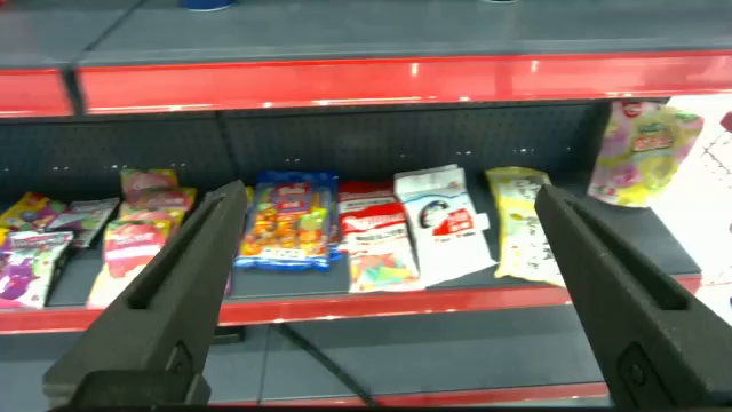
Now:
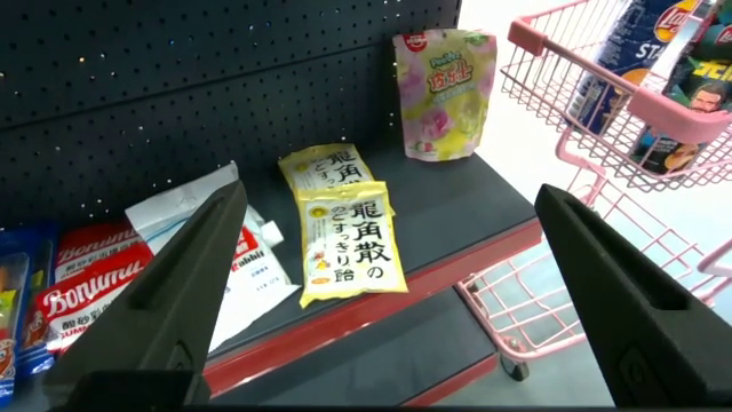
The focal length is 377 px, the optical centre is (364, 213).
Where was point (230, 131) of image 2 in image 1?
[465, 142]
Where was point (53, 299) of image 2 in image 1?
[348, 221]
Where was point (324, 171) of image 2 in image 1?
[522, 188]
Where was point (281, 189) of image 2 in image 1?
[484, 192]
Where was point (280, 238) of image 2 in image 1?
[488, 226]
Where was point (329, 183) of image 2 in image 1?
[526, 198]
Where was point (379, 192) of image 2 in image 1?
hidden
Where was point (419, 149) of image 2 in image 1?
[602, 191]
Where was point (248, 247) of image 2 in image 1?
[469, 226]
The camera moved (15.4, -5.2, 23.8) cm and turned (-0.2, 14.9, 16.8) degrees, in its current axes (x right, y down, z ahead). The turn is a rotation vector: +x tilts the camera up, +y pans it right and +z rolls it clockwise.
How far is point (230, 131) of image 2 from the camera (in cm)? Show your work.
Match in image 1: (465, 142)
Lens distortion: small
Corrected for the turn = (465, 142) rotated by (0.2, -14.9, -16.8) degrees = (342, 131)
Shift in x = 342 - 230 = 112 px
Pixels from centre = 342 - 364 = -22 px
Depth = (focal length * move right - pixels from centre * move ahead) / shift = (377 * 15.4 - (-22) * 23.8) / 112 = (5805.8 - (-523.6)) / 112 = 6329.4 / 112 = 56.5 cm
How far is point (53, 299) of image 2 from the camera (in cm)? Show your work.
Match in image 1: (348, 221)
Lens distortion: small
Corrected for the turn = (348, 221) rotated by (0.2, -14.9, -16.8) degrees = (251, 239)
Shift in x = 251 - 53 = 198 px
Pixels from centre = 251 - 364 = -113 px
Depth = (focal length * move right - pixels from centre * move ahead) / shift = (377 * 15.4 - (-113) * 23.8) / 198 = (5805.8 - (-2689.4)) / 198 = 8495.2 / 198 = 42.9 cm
